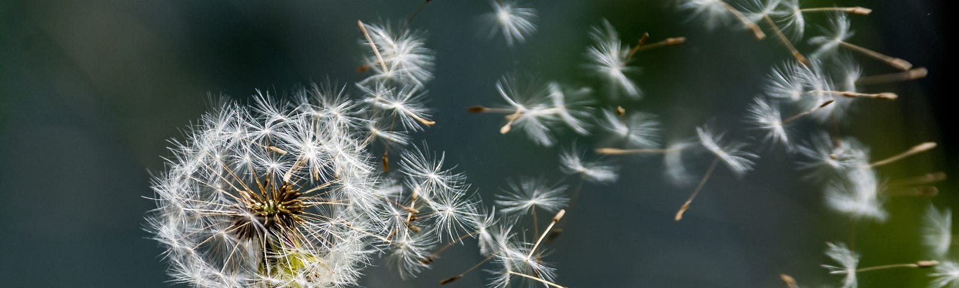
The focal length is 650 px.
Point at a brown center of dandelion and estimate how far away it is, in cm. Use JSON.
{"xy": [268, 210], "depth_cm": 9.4}
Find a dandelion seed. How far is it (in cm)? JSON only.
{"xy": [840, 38], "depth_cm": 11.3}
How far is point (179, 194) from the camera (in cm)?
9.9
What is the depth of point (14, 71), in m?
0.12
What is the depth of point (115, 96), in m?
0.11
